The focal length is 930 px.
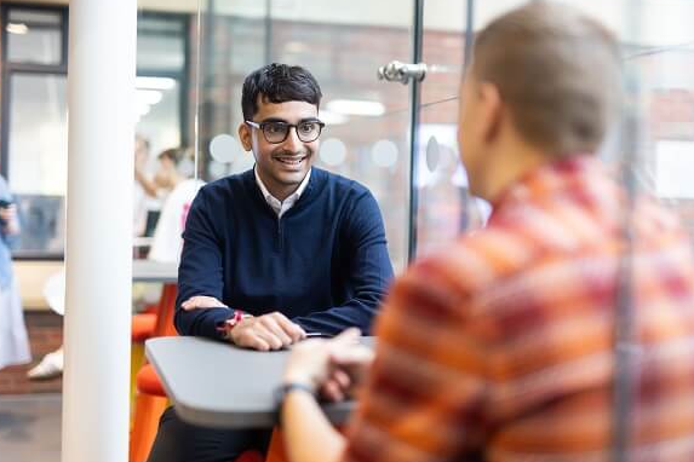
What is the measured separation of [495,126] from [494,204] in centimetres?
8

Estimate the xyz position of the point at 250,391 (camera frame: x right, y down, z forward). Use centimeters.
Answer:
(-13, 21, 123)

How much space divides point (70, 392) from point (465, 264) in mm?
1889

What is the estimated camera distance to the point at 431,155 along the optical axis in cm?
295

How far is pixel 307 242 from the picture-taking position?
2058 millimetres

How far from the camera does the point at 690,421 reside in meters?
0.87

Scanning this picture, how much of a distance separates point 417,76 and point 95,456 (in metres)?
1.50

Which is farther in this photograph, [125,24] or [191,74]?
[191,74]

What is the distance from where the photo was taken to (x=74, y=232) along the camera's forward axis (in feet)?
8.15

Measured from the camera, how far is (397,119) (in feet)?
10.7

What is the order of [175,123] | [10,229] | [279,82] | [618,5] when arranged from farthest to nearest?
1. [175,123]
2. [10,229]
3. [279,82]
4. [618,5]

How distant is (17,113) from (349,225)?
4448 mm

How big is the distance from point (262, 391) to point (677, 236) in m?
0.57

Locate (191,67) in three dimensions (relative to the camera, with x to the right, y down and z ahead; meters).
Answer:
(-0.99, -1.05, 5.97)

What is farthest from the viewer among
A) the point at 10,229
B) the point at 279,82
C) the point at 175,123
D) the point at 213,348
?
the point at 175,123

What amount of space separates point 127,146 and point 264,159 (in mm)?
584

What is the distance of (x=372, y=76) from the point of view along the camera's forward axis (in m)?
3.54

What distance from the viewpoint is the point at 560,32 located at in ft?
2.97

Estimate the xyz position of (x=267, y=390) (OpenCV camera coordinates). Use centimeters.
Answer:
(-11, 21, 125)

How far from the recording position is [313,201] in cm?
210

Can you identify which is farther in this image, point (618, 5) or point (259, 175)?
point (259, 175)

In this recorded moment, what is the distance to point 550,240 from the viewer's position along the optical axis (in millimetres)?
845
